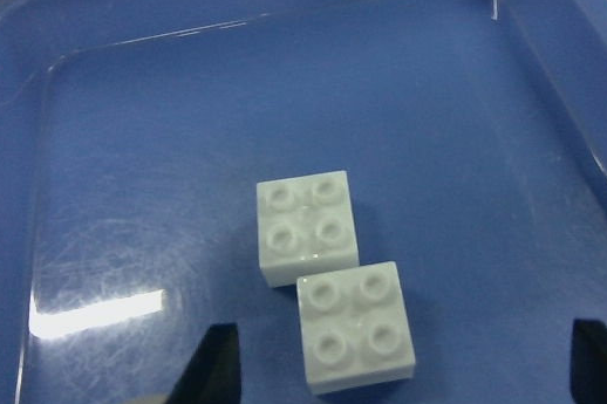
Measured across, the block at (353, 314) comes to 3.2cm.
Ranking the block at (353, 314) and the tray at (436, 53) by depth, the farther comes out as the tray.
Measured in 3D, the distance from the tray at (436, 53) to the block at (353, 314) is 13.1cm.
